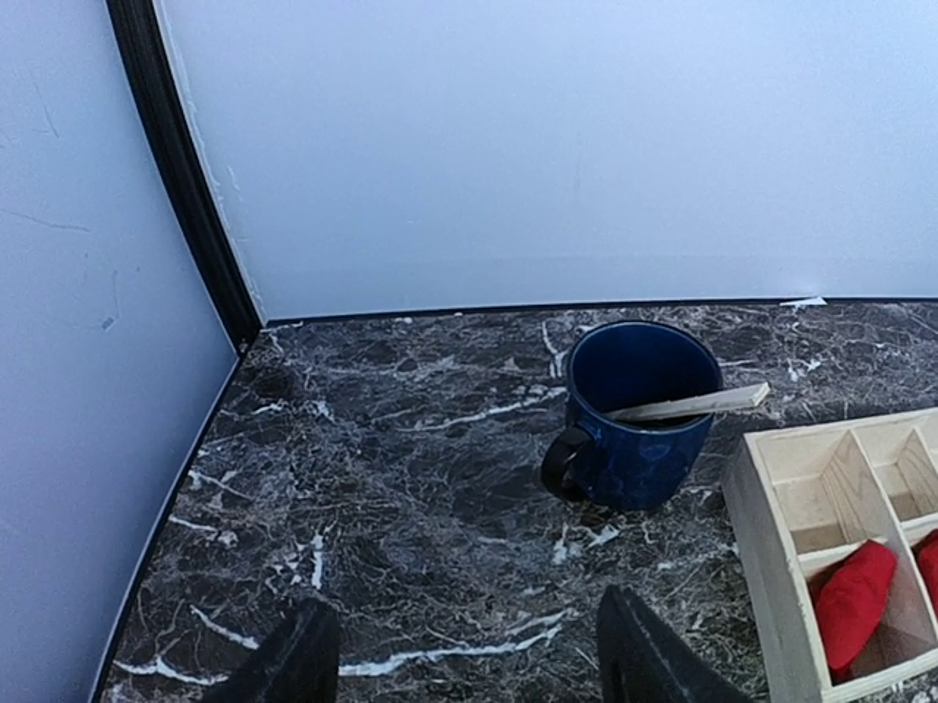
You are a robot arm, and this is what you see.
1. How far from the camera would you say the wooden tray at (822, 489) is?
Its depth is about 10.6 inches.
2. Distance between end-effector fingertips and the dark blue mug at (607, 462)?
roughly 7.3 inches
3. Where does the wooden tray sit laterally compared with the fingertips?
Close to 9.6 inches to the right.
